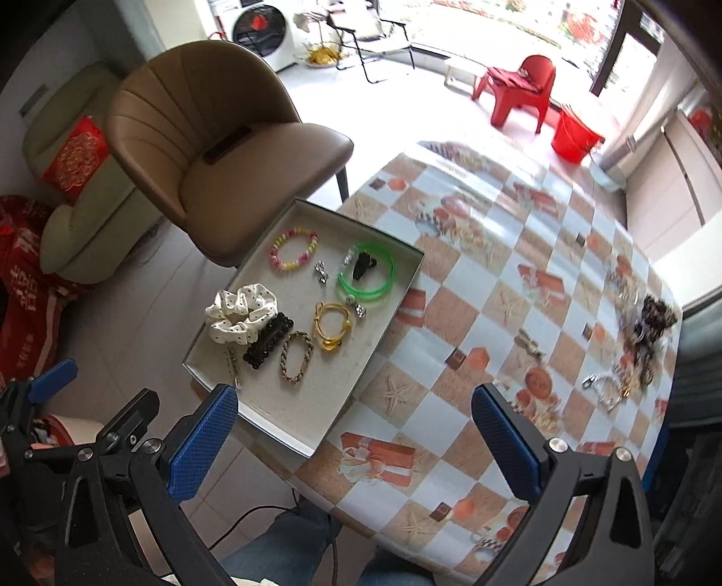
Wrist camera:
> What distance is point [400, 124] from the camera at (centimetres)? No need to be exact. Reply in plain English.
Somewhere near 126 cm.
> When you look at this photo, can you tell me which of the two, point [166, 305] or point [479, 518], is positioned farther away from the camera that took it? Reply in plain English.
Point [166, 305], it's more distant.
> How far do you reckon point [400, 124] is from point [302, 109] (centimetres)? No need to be exact. Reply in plain English.
About 63 cm, straight-line.
> Please determine how far apart point [366, 526] and point [166, 305] are. [centimetres] No need to be exact. Reply in plain English.
Around 114 cm.
> How much distance lies between point [479, 518] and point [467, 345], point to point (centimetres)? No need to be exact. Reply in plain English.
Just about 24 cm.
> From the camera's viewpoint, is point [467, 345] closer in than point [302, 109]? Answer yes or no.
yes
> what depth is point [357, 428] at
[centimetres] No need to be exact. Reply in plain English.
I'd estimate 31 cm.
> What is the depth value of point [366, 526] (centimetres)? No need to be exact. Reply in plain English.
Roughly 27 cm.
